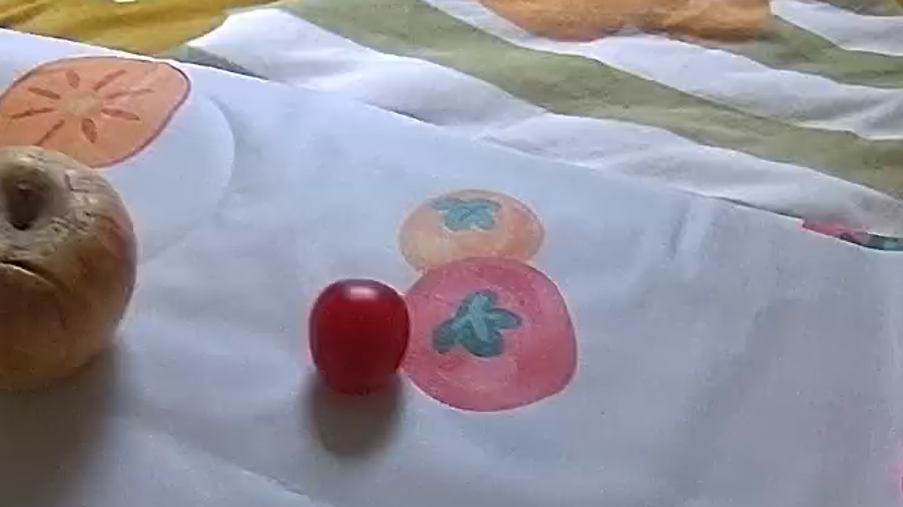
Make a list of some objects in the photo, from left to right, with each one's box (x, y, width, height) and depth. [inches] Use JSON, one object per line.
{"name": "red cherry tomato", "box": [309, 279, 102, 117], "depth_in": 11.5}
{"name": "orange fruit", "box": [398, 189, 146, 81], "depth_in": 13.8}

